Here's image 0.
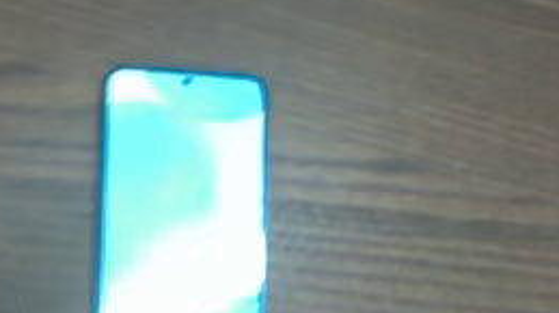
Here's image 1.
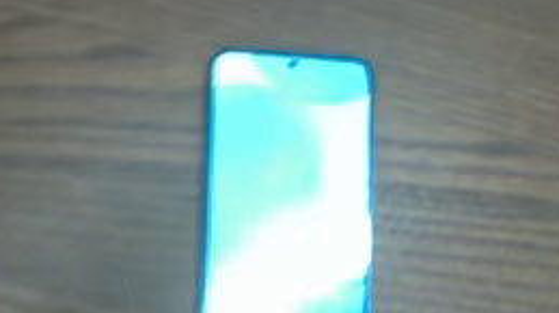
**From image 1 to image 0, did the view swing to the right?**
Yes.

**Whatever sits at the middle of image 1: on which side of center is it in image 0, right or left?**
Left.

